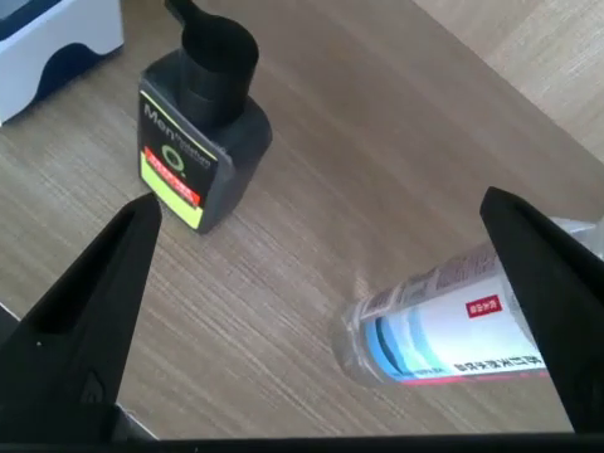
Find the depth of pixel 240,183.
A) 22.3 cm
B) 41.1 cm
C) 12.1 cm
A
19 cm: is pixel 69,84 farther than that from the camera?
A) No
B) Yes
B
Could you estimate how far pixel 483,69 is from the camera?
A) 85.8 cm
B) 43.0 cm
B
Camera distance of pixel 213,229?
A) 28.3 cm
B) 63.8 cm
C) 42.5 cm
A
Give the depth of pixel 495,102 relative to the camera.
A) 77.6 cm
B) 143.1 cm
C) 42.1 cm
C
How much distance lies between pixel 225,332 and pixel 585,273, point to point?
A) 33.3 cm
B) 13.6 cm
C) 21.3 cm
C
